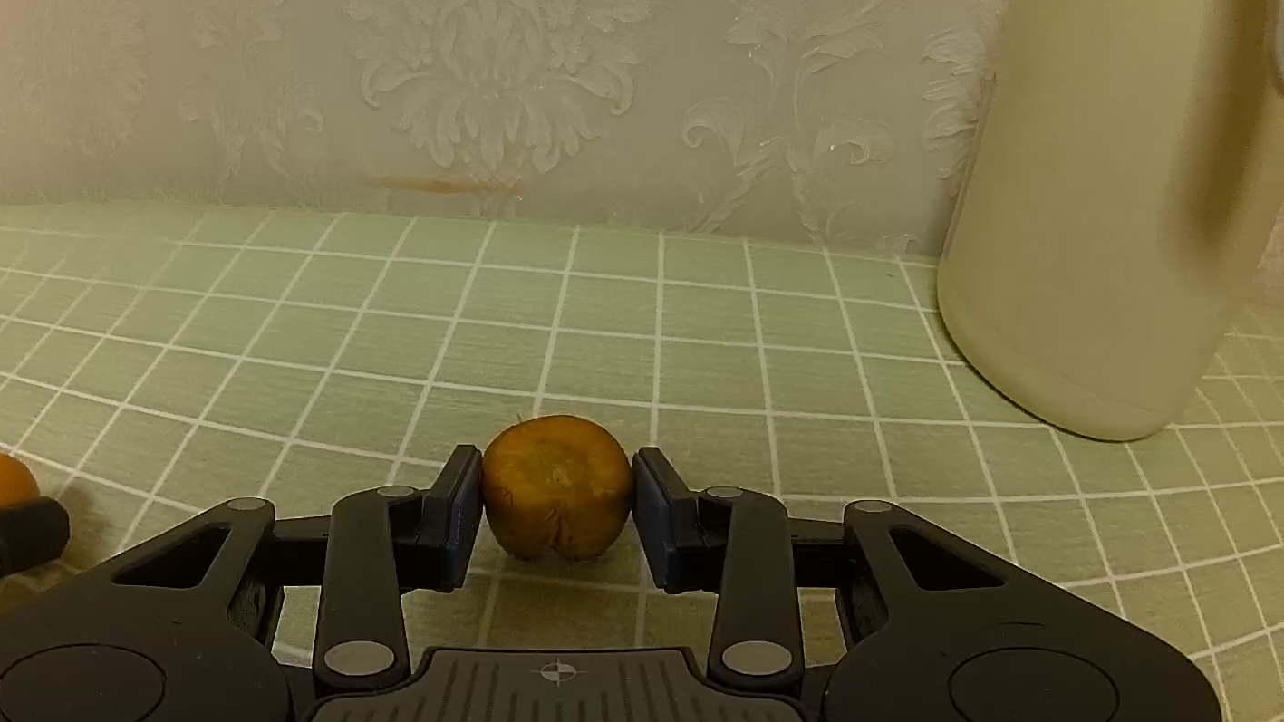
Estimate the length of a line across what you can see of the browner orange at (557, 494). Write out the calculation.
Real size ≈ 3.1 cm
Opposite edges: (557, 415), (557, 557)
Apparent size = 557 - 415 = 142 px
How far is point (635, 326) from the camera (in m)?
0.25
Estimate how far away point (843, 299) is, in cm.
26.8
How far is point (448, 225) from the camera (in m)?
0.31
